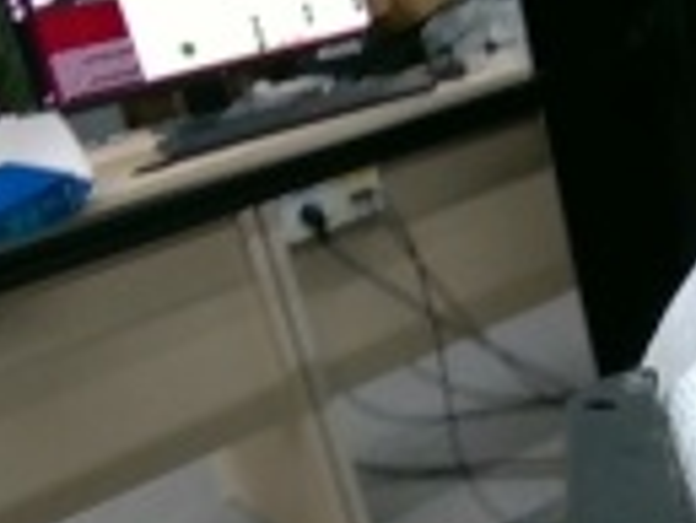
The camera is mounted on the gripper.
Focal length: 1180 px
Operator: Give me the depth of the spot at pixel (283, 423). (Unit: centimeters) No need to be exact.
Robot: 191 centimeters
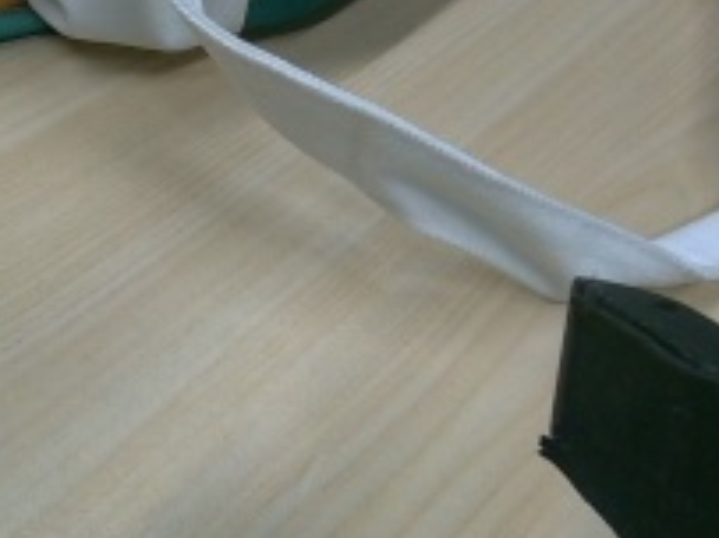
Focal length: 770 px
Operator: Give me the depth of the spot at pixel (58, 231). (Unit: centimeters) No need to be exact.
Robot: 17 centimeters
